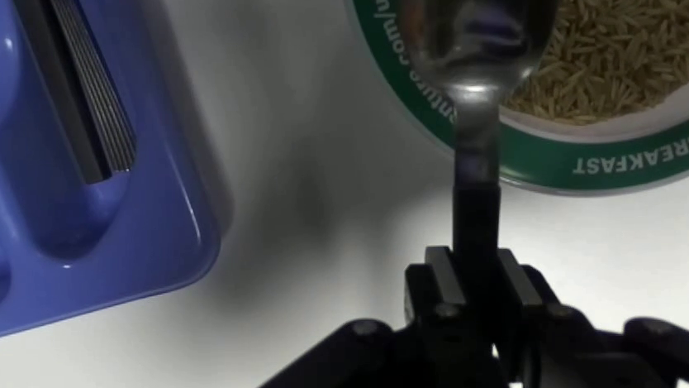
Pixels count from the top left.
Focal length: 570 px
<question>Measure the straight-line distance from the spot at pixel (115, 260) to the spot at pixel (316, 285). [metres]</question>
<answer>0.086 m</answer>
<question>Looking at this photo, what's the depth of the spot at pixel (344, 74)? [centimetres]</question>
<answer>23.7 cm</answer>
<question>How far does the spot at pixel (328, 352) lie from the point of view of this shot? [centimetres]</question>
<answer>11.5 cm</answer>
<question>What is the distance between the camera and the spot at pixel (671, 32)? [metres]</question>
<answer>0.190 m</answer>
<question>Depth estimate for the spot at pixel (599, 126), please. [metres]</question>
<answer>0.197 m</answer>
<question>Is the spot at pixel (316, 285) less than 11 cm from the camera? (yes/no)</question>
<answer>No</answer>
